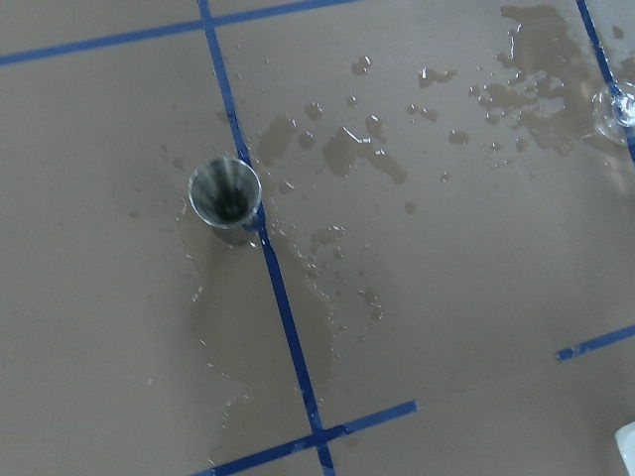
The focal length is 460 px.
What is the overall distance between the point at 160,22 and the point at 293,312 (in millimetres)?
304

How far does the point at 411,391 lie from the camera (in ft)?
1.386

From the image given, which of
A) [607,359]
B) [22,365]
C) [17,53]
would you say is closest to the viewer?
[22,365]

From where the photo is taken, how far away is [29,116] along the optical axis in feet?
1.358

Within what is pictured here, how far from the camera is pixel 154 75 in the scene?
0.433 m

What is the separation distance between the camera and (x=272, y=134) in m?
0.440

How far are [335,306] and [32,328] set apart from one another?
0.859 ft

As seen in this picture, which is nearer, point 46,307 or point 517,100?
point 46,307

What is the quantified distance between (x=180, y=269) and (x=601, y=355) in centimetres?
41.2

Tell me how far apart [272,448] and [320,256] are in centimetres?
17.4

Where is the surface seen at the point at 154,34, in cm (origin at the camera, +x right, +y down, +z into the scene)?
(-15.6, -19.6, 43.8)

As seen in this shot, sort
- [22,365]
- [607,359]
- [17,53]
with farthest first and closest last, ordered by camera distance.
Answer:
1. [607,359]
2. [17,53]
3. [22,365]

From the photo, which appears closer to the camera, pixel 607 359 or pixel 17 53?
pixel 17 53

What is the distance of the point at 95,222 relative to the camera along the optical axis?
1.341 ft

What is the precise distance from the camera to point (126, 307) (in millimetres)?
402

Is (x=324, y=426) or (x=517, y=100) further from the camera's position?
(x=517, y=100)

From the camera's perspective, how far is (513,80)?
0.479m

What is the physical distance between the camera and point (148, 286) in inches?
16.02

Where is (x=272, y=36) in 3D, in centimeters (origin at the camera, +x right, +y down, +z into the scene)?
(-4.5, -20.1, 45.3)

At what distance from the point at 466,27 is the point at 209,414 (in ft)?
1.495

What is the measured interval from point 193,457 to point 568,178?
1.461 ft

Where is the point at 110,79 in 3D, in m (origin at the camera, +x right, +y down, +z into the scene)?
(-0.192, -0.149, 0.427)

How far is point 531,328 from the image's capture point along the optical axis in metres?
0.445
